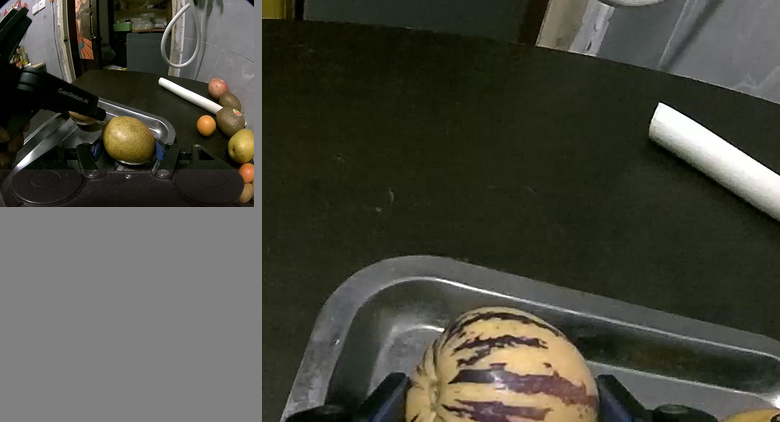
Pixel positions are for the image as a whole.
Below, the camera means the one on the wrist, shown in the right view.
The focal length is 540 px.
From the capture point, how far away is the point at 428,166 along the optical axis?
249 mm

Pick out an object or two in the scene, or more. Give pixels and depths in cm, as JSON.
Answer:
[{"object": "steel tray", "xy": [352, 312], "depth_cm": 16.9}, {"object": "dark table", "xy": [424, 152], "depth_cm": 25.5}, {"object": "white tube", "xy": [773, 188], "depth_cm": 28.4}]

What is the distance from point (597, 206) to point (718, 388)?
0.104m

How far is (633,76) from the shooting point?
1.213 feet

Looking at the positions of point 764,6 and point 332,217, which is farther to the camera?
point 764,6

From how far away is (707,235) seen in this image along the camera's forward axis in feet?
0.881

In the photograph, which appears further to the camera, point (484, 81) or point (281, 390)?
point (484, 81)

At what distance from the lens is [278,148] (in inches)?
9.17

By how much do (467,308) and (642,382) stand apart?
0.235ft

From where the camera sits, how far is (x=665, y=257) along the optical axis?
0.248m

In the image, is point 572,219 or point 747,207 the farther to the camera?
point 747,207

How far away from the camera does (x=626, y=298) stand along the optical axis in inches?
8.81

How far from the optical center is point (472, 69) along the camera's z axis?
0.320 metres

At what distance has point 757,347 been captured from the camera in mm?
202

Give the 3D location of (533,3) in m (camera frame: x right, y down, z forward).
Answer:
(0.021, -0.308, 0.763)

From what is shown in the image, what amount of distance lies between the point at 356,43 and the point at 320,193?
5.25 inches

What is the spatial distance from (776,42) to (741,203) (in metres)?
0.266

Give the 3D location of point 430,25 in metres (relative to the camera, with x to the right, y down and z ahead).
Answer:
(-0.171, -0.358, 0.987)
